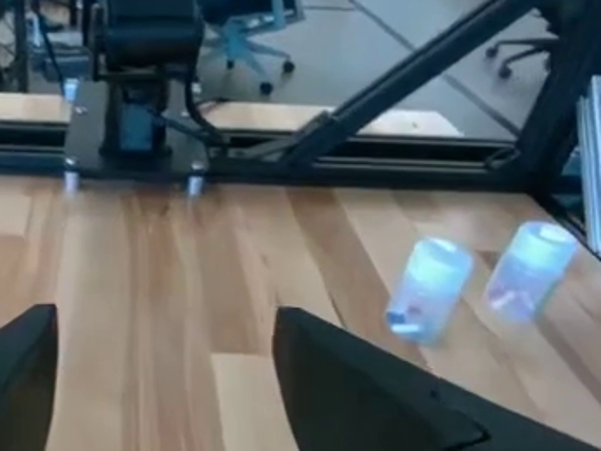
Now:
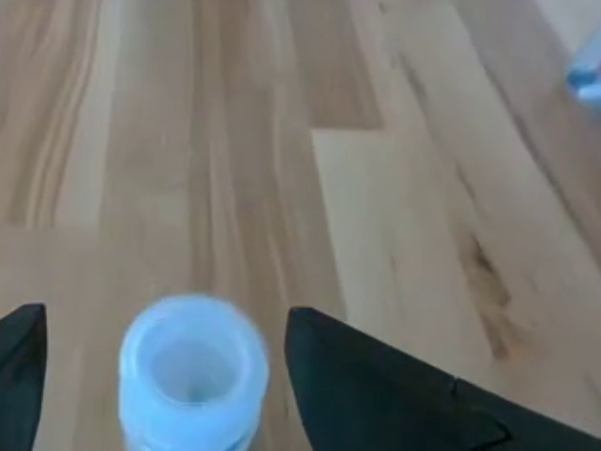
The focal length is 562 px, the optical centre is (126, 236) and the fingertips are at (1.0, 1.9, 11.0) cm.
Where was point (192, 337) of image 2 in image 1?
out of view
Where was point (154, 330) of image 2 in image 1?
out of view
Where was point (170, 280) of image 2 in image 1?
out of view
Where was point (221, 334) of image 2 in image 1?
out of view
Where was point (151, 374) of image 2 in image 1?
out of view
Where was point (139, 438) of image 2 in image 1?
out of view
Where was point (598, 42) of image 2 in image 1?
[401, 295]
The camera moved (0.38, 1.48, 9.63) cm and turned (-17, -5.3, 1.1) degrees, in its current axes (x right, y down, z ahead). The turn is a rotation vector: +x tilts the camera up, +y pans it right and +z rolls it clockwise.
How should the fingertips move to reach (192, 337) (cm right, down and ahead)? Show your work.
Same point in image 1: out of view, so can't triangulate
Depth ~ 11.9 cm
Right of the camera = (x - centre x) * depth / focal length = (192 - 126) * 11.9 / 562 = 1.4 cm
Down from the camera = (y - centre y) * depth / focal length = (337 - 236) * 11.9 / 562 = 2.1 cm
From the fingertips = (right, down, depth) - fingertips = (1.4, 2.1, 11.9) - (1.0, 1.9, 11.0) = (0.4, 0.2, 0.9) cm
Would closing now pinch that exact spot? maybe
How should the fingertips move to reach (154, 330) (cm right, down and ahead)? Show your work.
Same point in image 1: out of view, so can't triangulate
Depth ~ 12.1 cm
Right of the camera = (x - centre x) * depth / focal length = (154 - 126) * 12.1 / 562 = 0.6 cm
Down from the camera = (y - centre y) * depth / focal length = (330 - 236) * 12.1 / 562 = 2.0 cm
From the fingertips = (right, down, depth) - fingertips = (0.6, 2.0, 12.1) - (1.0, 1.9, 11.0) = (-0.4, 0.1, 1.1) cm
Would closing now pinch that exact spot? maybe
